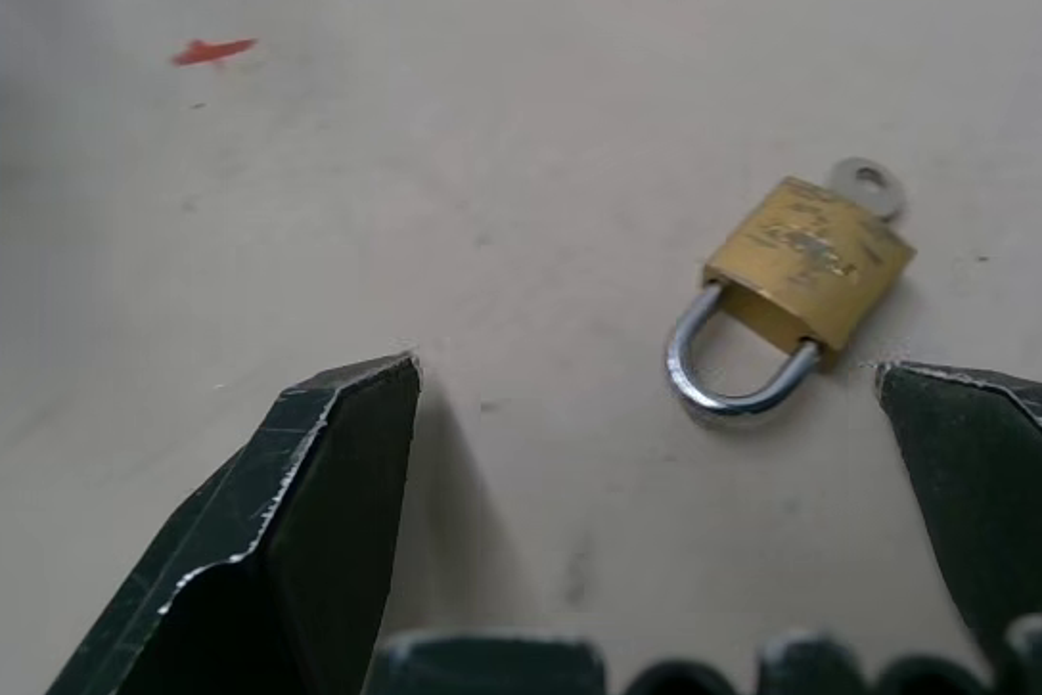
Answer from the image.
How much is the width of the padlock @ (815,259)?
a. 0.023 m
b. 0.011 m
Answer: a. 0.023 m
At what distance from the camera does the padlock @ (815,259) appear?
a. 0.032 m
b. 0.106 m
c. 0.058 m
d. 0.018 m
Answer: b. 0.106 m
